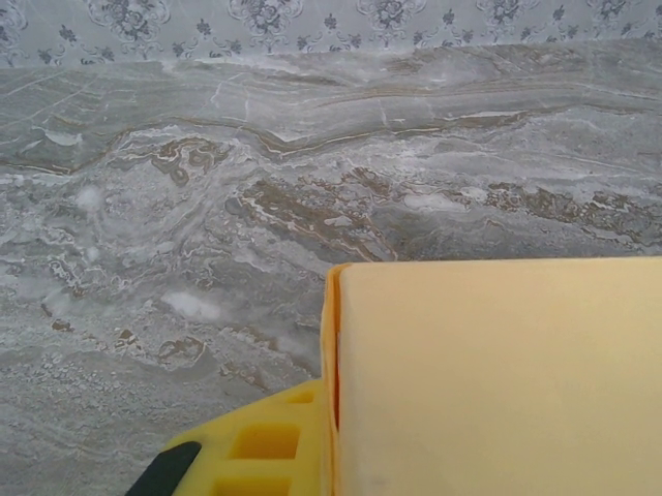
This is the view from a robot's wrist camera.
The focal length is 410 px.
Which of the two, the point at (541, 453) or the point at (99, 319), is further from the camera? The point at (99, 319)
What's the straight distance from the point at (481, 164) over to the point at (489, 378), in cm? 24.2 centimetres
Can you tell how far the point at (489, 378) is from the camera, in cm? 7.0 centimetres
